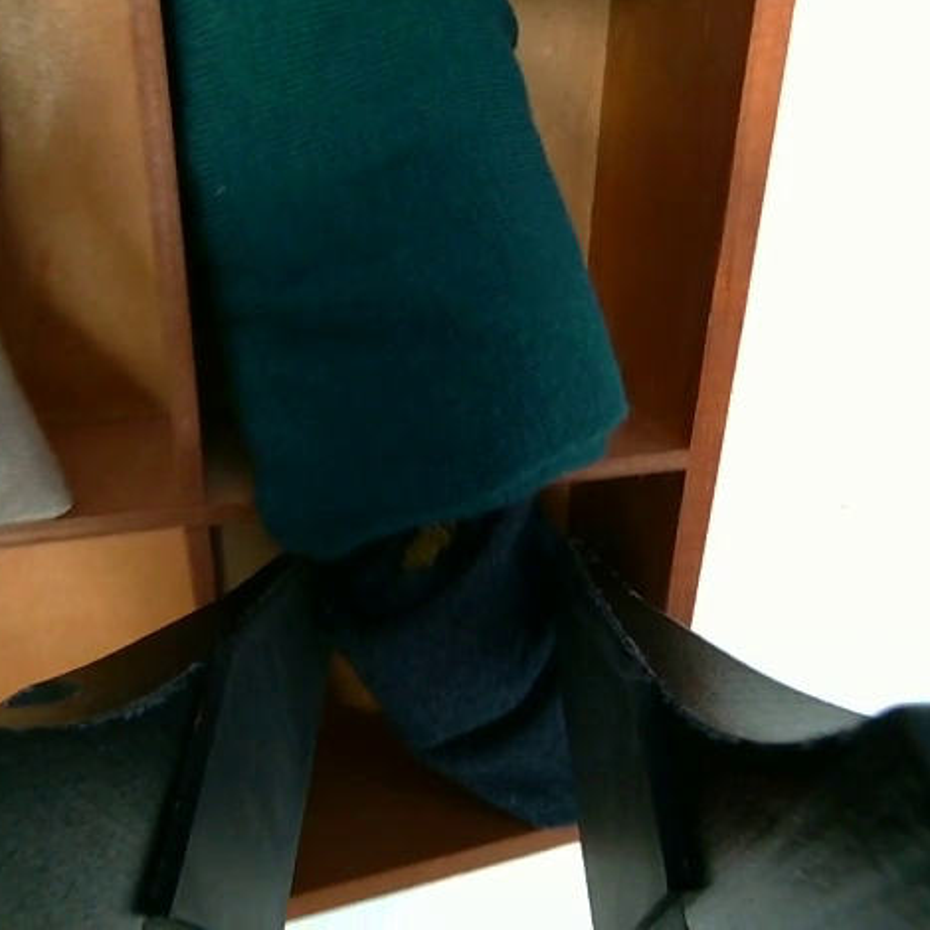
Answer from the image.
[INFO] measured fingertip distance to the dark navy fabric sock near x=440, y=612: 19 mm
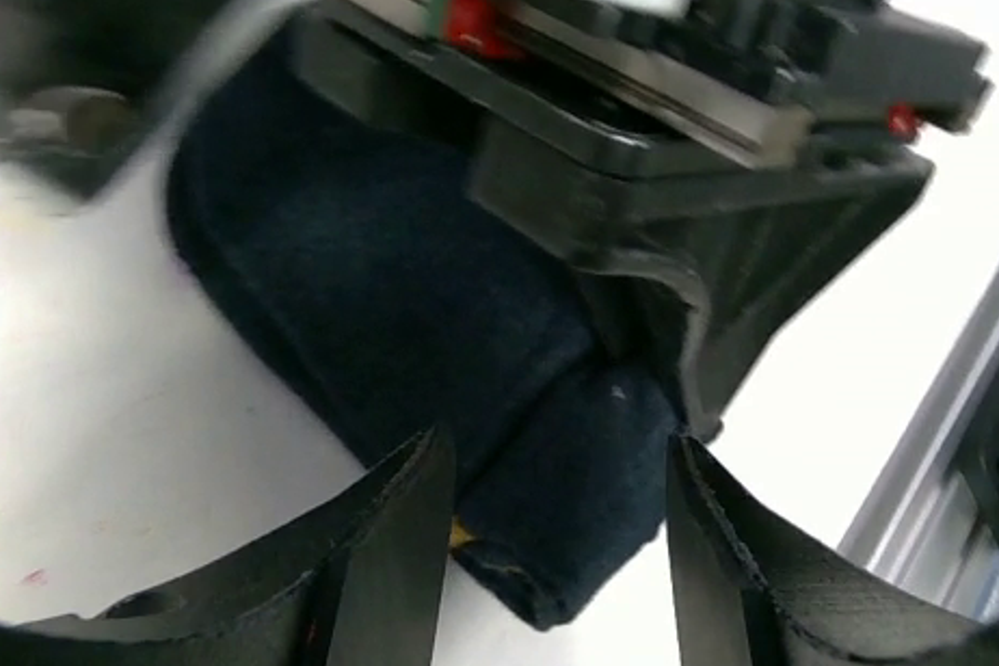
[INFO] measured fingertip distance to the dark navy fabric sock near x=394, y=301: 53 mm
